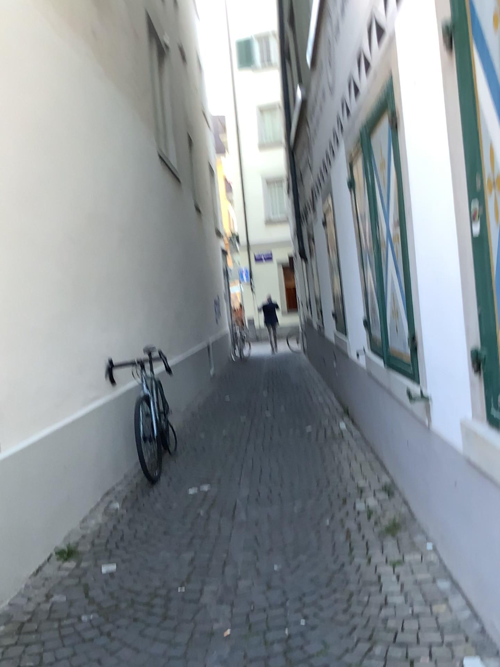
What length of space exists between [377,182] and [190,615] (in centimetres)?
243

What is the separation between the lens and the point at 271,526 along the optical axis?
332 centimetres

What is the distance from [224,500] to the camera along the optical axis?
384cm

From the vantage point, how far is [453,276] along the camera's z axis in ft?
6.63

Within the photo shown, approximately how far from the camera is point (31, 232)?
328 centimetres

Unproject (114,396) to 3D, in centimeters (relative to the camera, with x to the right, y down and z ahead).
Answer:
(-110, 57, 454)

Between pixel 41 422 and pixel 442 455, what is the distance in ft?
7.22

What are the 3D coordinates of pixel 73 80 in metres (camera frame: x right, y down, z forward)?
(-1.35, -1.88, 4.25)

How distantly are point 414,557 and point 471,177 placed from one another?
181 centimetres

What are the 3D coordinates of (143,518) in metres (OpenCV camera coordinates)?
(-0.69, 1.25, 3.59)

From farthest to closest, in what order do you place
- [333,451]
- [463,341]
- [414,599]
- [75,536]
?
[333,451], [75,536], [414,599], [463,341]

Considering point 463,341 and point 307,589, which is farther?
point 307,589

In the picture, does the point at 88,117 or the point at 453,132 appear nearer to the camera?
the point at 453,132

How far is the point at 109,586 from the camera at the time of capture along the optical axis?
107 inches

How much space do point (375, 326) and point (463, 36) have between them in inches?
85.6

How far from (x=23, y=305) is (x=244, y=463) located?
2.31 meters

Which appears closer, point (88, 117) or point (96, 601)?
point (96, 601)

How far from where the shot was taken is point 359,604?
2.35 m

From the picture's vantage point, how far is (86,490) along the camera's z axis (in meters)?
3.77

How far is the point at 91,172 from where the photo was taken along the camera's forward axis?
176 inches

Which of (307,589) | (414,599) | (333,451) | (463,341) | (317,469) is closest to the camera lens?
(463,341)

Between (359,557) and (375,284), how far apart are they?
1.64m

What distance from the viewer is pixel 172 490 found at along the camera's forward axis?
13.5ft
